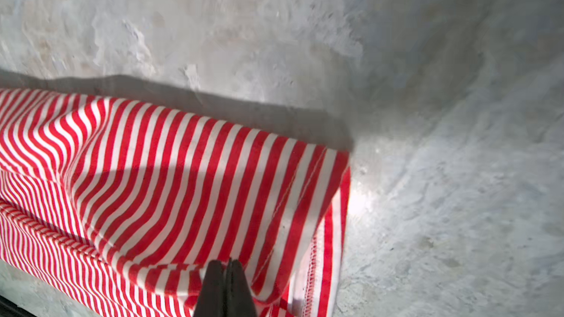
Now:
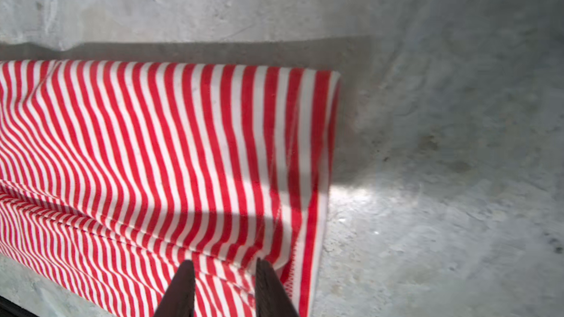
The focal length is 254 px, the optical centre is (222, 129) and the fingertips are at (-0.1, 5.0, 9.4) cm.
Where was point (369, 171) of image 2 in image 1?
[378, 256]
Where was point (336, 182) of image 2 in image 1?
[349, 260]
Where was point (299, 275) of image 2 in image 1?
out of view
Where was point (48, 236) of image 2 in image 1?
[87, 270]
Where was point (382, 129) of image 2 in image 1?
[389, 227]
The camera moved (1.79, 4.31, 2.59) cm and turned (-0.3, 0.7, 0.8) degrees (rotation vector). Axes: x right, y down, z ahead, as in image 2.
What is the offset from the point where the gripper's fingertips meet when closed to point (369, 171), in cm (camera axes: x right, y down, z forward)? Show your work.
In image 1: (378, 256)
Lens distortion: small, but non-square pixels can throw off triangulation
Estimated depth ≈ 10.6 cm
Right of the camera = (x − centre x) × depth / focal length = (369 − 222) × 10.6 / 254 = 6.1 cm
Down from the camera = (y − centre y) × depth / focal length = (171 − 129) × 10.6 / 254 = 1.8 cm
Offset = (right, down, depth) − fingertips = (6.1, 1.8, 10.6) − (-0.1, 5.0, 9.4) = (6.2, -3.2, 1.2) cm
If I closed now, would that point be between the fingertips? no
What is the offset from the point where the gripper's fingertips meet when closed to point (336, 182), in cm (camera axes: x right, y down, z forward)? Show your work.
In image 1: (349, 260)
Lens distortion: small, but non-square pixels can throw off triangulation
Estimated depth ≈ 11.3 cm
Right of the camera ≈ 5.0 cm
Down from the camera ≈ 2.2 cm
Offset = (right, down, depth) − fingertips = (5.0, 2.2, 11.3) − (-0.1, 5.0, 9.4) = (5.1, -2.8, 1.9) cm
If I closed now, would that point be between the fingertips? no
